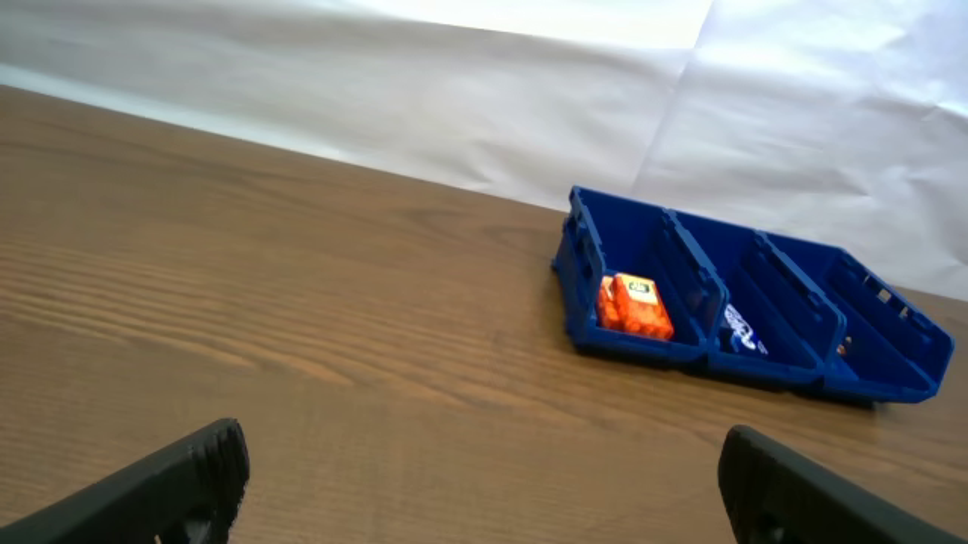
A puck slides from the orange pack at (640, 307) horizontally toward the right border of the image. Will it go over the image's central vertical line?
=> no
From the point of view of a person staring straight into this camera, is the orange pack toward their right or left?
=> left
